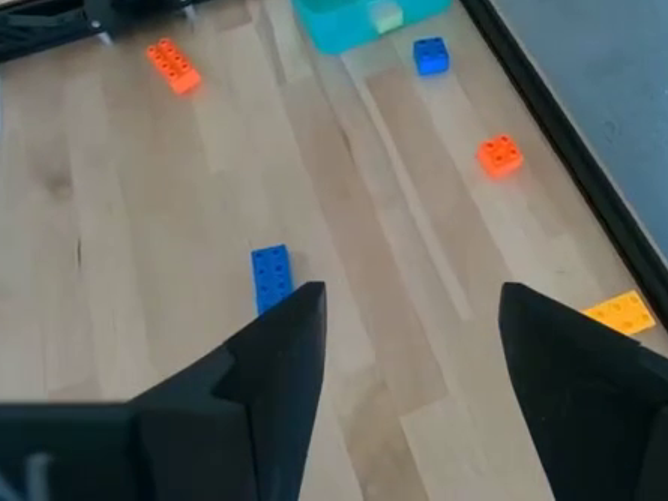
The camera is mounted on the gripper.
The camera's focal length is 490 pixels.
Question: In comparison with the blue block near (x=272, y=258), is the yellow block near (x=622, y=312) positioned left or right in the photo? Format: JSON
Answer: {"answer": "right"}

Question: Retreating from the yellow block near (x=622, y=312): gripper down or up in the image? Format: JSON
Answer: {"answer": "up"}

